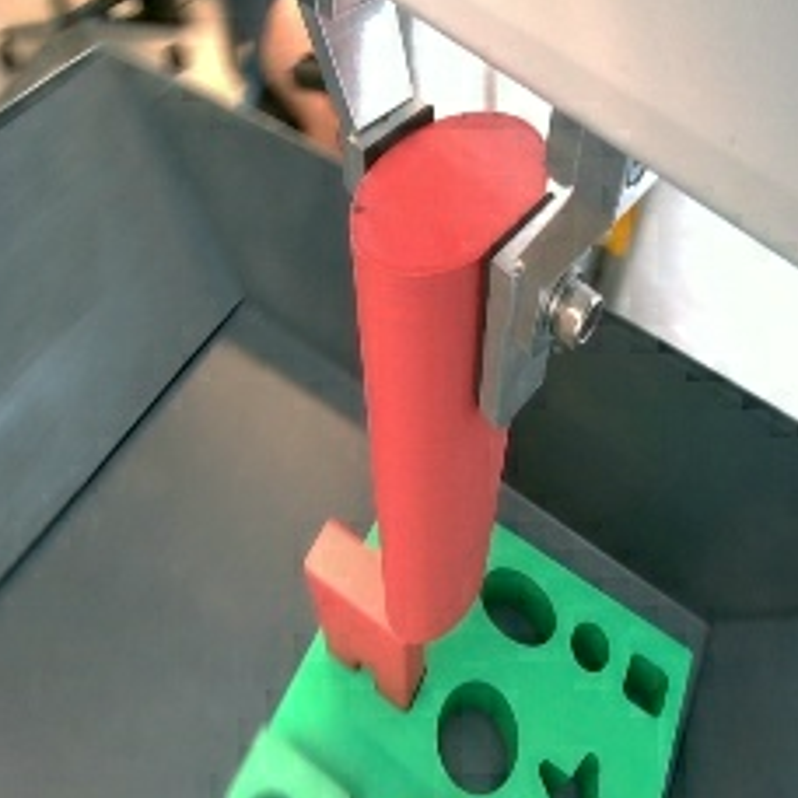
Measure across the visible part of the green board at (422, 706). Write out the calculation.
Physical span ≈ 26.5 cm
Endpoints: (281, 706), (684, 706)
Span in pixels = 684 - 281 = 403 px
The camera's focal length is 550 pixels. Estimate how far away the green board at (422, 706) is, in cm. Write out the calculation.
Depth = focal length · physical span / span in pixels = 550 · 26.5 / 403 = 36.2 cm
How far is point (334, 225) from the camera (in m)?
0.461
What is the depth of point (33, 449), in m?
0.450
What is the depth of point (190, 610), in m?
0.431
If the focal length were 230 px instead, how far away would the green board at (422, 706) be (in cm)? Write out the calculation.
Depth = focal length · physical span / span in pixels = 230 · 26.5 / 403 = 15.1 cm
